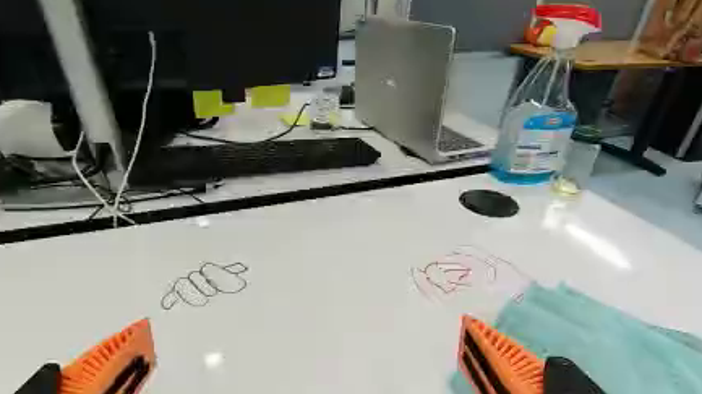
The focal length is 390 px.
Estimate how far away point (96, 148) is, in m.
0.580
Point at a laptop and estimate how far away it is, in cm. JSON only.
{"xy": [407, 81], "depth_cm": 73.3}
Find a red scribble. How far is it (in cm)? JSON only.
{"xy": [461, 276], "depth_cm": 48.0}
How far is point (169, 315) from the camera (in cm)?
41.5
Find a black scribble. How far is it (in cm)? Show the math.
Location: (206, 286)
Edge pixels: (161, 300), (247, 267)
Size in pixels = √((247 − 161)² + (300 − 267)²) = 92 px
True size ≈ 10.8 cm
Distance from the camera = focal length × true size ÷ size in pixels = 390 × 10.8 ÷ 92 = 45.8 cm
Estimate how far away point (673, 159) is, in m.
2.688
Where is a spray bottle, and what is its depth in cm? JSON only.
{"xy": [537, 124], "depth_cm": 62.0}
